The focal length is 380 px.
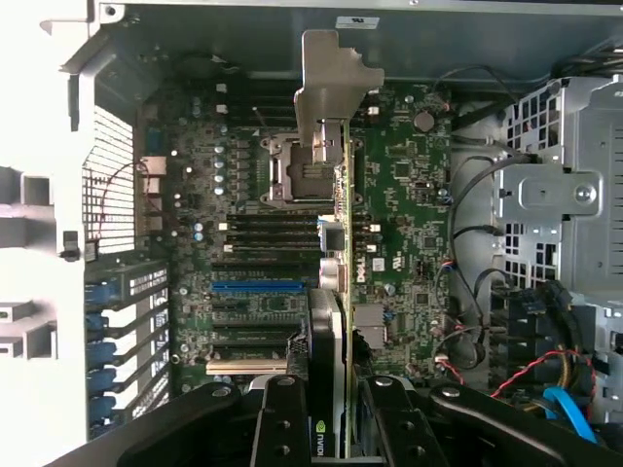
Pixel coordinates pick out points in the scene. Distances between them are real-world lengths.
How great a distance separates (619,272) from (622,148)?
105mm

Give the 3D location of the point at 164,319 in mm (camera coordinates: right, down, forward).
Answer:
(-143, 80, 374)

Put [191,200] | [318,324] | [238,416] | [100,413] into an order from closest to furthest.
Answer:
[238,416] < [318,324] < [100,413] < [191,200]

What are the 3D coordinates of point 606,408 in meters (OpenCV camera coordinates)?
(0.255, 0.146, 0.326)

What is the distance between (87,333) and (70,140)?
4.88 inches

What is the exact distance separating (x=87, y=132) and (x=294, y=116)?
0.640 ft

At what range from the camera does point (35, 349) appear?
0.367m

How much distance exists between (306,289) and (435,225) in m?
0.149

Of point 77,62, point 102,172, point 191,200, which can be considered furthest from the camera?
point 191,200

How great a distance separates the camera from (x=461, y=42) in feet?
0.990

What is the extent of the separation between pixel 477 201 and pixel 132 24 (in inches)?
13.82

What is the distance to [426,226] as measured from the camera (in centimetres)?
39.4

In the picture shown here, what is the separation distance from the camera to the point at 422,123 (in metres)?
0.384

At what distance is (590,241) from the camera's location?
0.319 metres

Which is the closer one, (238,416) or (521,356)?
(238,416)

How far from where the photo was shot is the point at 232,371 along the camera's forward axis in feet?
1.251

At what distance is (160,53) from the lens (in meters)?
0.319

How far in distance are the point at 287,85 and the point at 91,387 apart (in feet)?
1.021

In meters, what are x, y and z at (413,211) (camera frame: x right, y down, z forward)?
(0.105, -0.027, 0.393)

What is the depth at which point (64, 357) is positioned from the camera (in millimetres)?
237

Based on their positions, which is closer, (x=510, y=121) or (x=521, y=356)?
(x=521, y=356)

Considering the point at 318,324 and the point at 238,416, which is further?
the point at 318,324

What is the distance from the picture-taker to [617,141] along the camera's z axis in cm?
31.7
